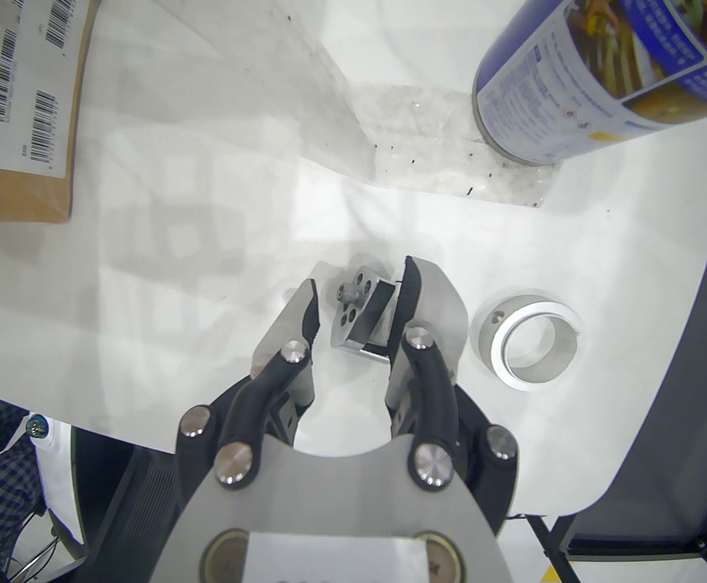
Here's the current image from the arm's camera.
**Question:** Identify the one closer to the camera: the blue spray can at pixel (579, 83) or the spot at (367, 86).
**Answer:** blue spray can at pixel (579, 83)

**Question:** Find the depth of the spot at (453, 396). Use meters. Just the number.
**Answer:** 0.072

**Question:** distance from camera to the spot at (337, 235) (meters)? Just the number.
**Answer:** 0.136

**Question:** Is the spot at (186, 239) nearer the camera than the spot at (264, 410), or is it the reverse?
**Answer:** spot at (264, 410)

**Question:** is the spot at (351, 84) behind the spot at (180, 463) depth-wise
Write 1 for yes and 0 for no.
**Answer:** 1

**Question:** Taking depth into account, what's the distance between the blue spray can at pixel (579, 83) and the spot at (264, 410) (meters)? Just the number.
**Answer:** 0.128

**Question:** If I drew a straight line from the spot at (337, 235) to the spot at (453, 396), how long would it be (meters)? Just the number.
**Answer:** 0.091

